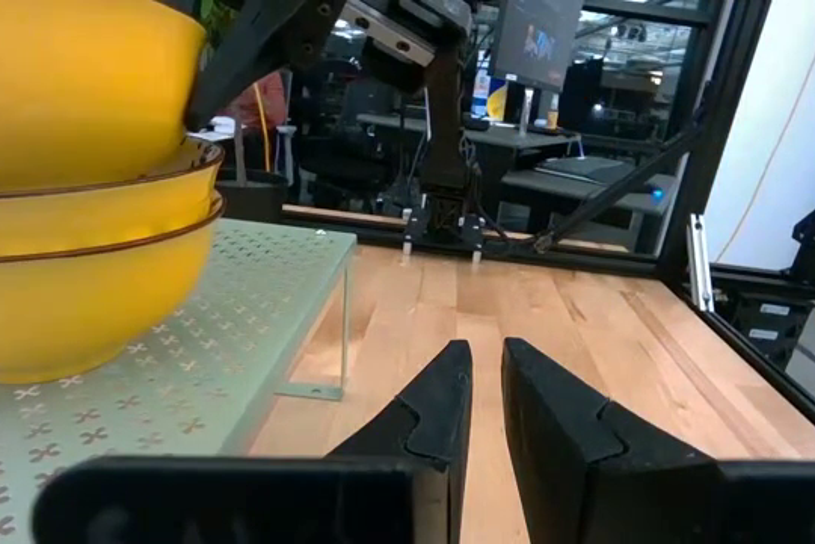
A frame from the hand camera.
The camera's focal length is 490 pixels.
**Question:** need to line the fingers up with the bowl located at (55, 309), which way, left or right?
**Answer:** left

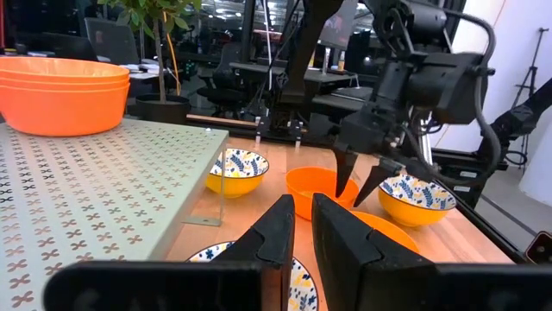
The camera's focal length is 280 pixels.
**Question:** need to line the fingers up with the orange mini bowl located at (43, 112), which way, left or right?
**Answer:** left

